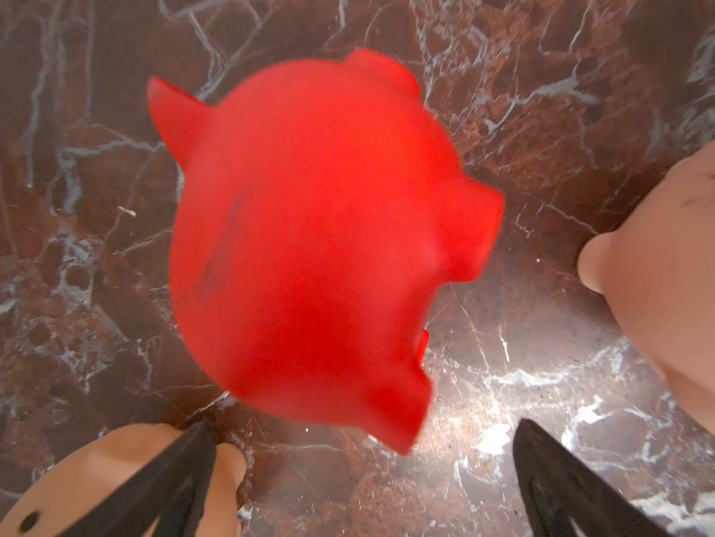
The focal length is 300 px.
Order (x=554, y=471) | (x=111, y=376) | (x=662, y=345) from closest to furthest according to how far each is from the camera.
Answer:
(x=554, y=471) → (x=662, y=345) → (x=111, y=376)

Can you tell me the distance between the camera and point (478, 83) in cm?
15.0

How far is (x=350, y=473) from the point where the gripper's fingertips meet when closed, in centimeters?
12.1

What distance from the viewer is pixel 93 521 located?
0.201ft

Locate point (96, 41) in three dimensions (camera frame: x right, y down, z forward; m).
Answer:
(-0.153, -0.125, 0.178)

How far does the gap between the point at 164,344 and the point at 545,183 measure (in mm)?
245

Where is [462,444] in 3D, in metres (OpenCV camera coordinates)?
(0.062, 0.098, 0.178)

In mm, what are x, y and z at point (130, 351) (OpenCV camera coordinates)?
(-153, 53, 205)

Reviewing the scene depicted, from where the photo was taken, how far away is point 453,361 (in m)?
0.172

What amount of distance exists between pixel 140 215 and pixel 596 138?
0.848 ft

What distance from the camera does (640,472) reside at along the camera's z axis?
165mm

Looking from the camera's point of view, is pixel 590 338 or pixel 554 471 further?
pixel 590 338

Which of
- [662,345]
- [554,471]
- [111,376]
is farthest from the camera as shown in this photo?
[111,376]

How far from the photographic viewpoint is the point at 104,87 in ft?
0.594

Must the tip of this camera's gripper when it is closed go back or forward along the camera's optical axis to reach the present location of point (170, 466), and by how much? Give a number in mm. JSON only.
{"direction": "back", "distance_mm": 19}

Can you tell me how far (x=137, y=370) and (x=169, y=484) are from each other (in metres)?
0.167

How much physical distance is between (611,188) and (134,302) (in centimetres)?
28.4

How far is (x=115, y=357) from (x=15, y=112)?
159 millimetres

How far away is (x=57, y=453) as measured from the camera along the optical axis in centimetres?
22.8

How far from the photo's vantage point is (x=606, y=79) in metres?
0.142

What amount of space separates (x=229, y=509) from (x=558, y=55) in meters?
0.279

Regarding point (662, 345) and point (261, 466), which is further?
point (261, 466)

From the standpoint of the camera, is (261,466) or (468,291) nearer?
(468,291)

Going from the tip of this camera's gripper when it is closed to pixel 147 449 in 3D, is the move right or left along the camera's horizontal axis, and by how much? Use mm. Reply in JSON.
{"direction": "left", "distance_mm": 106}

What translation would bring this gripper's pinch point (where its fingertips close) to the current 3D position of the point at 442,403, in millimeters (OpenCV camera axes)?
(49, 24, 81)

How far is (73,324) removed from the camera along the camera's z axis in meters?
0.209

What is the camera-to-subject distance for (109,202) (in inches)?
7.54
